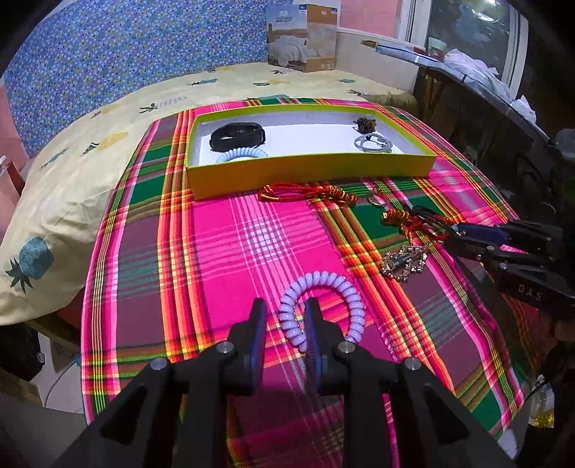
the plaid cloth @ (223, 252) or the spot at pixel (359, 372) farther away	The plaid cloth @ (223, 252)
extra depth of the spot at pixel (431, 129) over the spot at pixel (161, 155)	13.6cm
the spot at pixel (293, 424) observed depth	8.7cm
the spot at pixel (146, 162) z-depth	22.0cm
the spot at pixel (261, 210) depth	17.5cm
d(the spot at pixel (293, 424), the spot at pixel (161, 155))	29.8cm
